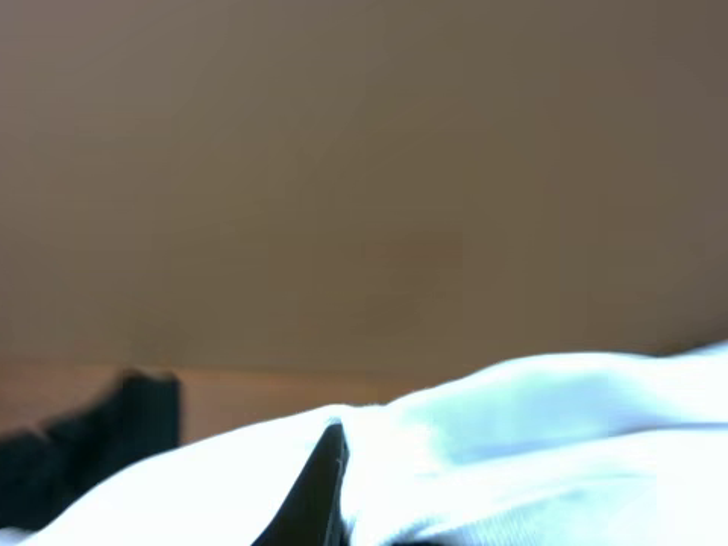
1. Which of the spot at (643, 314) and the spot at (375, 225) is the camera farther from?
The spot at (643, 314).
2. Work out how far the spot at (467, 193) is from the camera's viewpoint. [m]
0.527 metres.
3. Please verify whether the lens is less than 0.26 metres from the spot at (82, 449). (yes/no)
No.
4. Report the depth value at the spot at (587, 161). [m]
0.505 metres.
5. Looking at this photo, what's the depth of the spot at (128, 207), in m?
0.529 metres.
